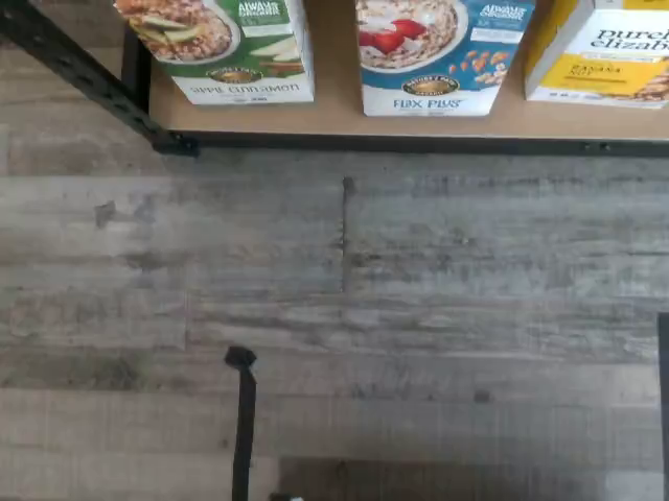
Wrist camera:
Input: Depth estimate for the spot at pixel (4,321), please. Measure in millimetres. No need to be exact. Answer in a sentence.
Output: I'd estimate 742 millimetres.
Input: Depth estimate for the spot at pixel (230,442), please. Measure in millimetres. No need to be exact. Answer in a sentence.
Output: I'd estimate 712 millimetres.
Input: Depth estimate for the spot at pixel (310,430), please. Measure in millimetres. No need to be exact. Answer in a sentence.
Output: I'd estimate 705 millimetres.
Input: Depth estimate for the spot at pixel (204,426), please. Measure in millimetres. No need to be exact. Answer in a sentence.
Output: I'd estimate 715 millimetres.
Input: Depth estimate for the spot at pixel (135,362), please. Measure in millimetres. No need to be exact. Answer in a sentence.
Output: I'd estimate 726 millimetres.
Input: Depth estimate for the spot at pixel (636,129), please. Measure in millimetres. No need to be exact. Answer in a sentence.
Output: I'd estimate 626 millimetres.
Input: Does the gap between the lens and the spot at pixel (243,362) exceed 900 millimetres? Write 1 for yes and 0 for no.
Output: 0
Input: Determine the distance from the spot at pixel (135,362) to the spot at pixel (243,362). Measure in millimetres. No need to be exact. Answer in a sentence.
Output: I get 125 millimetres.
